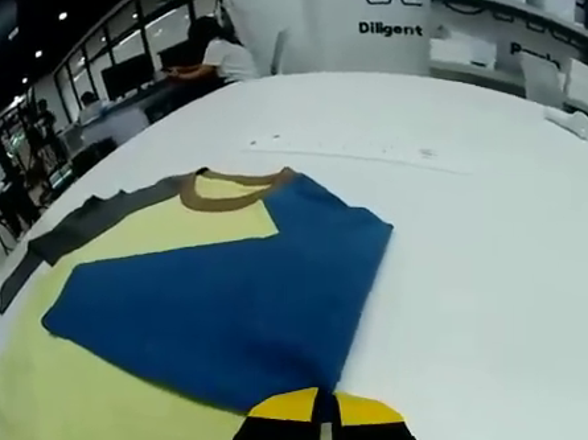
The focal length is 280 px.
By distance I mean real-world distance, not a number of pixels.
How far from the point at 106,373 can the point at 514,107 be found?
82.7 cm

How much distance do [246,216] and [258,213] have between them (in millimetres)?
11

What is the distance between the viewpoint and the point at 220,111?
609 millimetres

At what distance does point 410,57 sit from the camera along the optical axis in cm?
193.0

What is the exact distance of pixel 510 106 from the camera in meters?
0.48

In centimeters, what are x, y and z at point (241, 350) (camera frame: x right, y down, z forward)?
(-3.0, 6.9, 13.7)

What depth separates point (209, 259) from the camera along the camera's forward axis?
20.2 cm

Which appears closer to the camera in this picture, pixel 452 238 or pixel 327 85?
pixel 452 238

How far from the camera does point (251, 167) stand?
327 millimetres

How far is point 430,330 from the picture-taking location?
0.444ft

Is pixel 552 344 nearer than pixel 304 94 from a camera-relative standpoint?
Yes

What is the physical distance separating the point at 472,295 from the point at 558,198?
204 mm

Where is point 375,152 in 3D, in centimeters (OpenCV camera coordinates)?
(9.4, -8.1, 31.2)

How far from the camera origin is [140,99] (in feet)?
5.82

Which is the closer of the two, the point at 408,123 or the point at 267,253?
the point at 267,253

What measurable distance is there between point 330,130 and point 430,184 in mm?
185

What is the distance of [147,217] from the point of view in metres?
0.28

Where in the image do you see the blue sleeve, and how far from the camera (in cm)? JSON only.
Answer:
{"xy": [227, 308], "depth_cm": 16.1}
